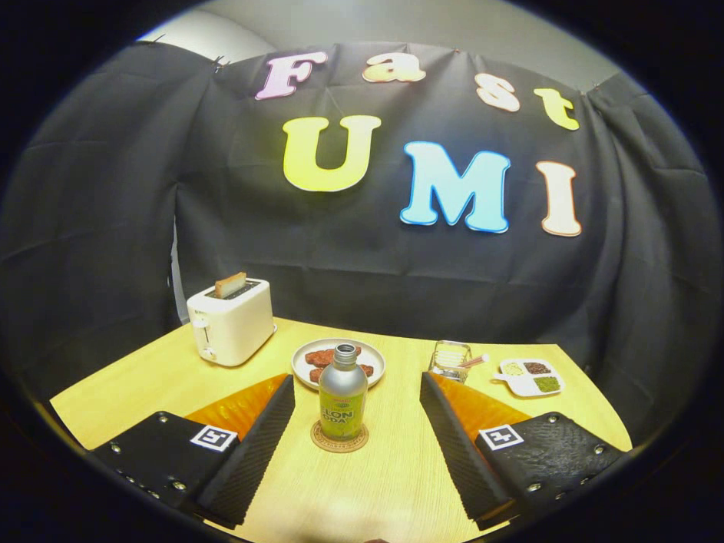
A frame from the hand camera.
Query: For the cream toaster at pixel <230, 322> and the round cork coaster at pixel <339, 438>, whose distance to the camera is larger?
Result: The cream toaster.
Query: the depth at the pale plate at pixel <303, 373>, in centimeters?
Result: 44.3 centimeters.
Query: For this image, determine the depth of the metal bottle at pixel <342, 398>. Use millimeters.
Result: 245 millimeters.
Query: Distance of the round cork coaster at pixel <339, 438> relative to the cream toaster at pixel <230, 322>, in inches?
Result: 13.1 inches.
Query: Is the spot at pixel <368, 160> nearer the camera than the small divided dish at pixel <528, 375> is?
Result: No.
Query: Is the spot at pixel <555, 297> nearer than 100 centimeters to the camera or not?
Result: Yes.
